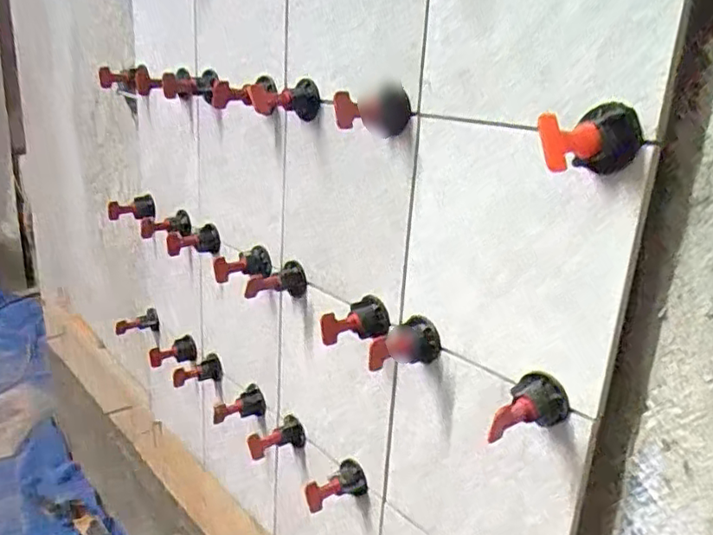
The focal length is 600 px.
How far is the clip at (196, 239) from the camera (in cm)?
61.1
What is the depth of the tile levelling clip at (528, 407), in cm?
33.1
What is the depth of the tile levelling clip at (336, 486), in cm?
48.5
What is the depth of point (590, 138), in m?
0.257
